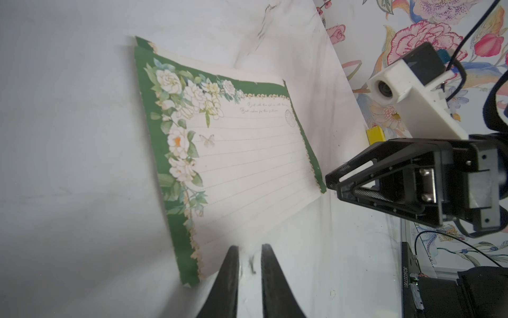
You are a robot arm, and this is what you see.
| gripper lateral delta to the paper at x=239, y=170 (cm) | 0.9 to the left |
| Fingers up or down in cam image for the paper at x=239, y=170 | up |
| end effector to the paper at x=239, y=170 axial (cm) | 4.9 |
